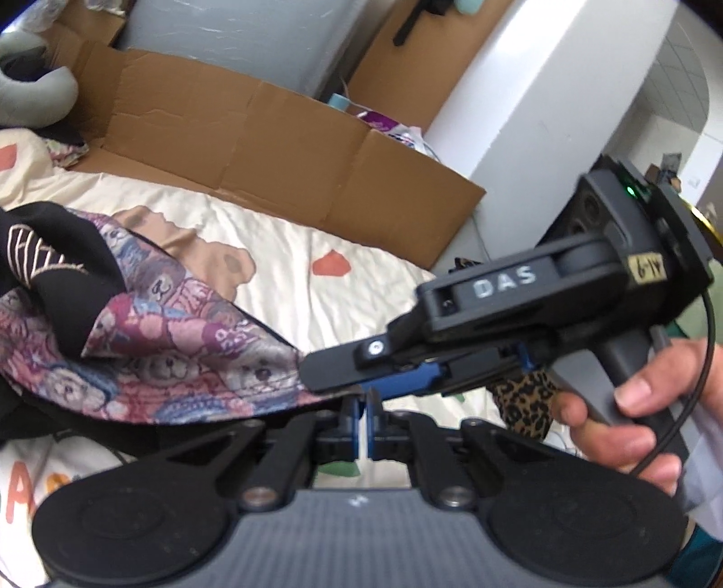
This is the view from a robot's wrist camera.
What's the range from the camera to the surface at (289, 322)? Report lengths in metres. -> 0.363 m
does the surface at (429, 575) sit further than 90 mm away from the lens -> no
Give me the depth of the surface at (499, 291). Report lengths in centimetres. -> 10.3 cm
